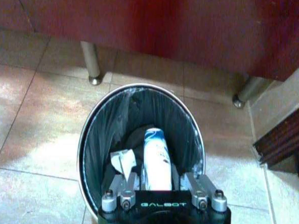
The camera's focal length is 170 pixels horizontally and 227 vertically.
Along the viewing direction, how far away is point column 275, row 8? 380 millimeters.
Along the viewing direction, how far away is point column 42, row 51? 725 millimeters.
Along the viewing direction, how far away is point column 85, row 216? 502 millimeters.
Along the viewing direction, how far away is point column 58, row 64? 709 millimeters.
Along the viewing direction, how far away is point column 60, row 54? 730 millimeters.
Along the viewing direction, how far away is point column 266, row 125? 604 millimeters.
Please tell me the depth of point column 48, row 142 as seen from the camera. 578 millimeters.
